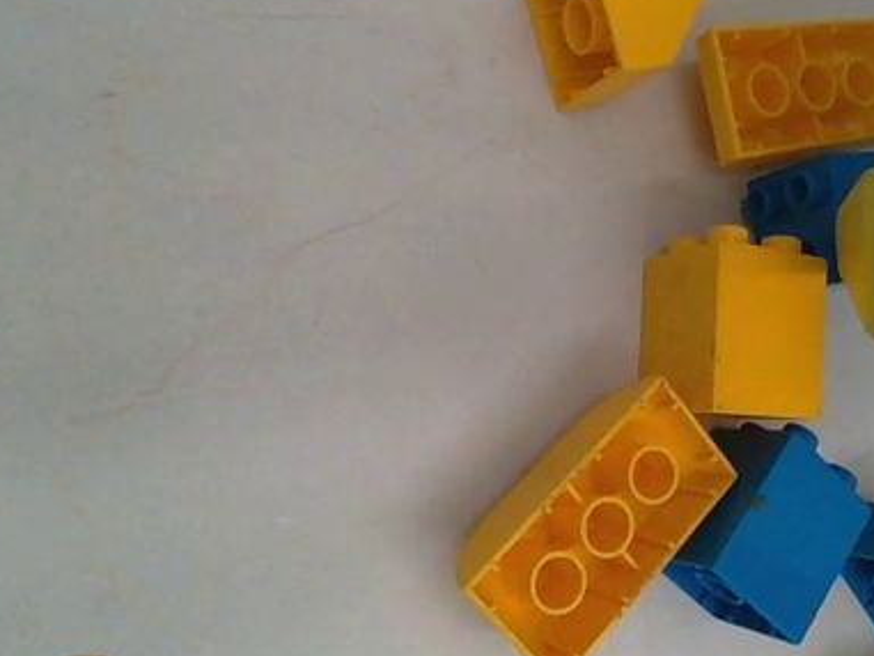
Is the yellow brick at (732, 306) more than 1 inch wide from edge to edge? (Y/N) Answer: Y
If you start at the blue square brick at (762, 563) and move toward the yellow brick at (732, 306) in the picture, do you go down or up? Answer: up
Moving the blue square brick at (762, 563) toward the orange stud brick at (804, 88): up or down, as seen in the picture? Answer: up
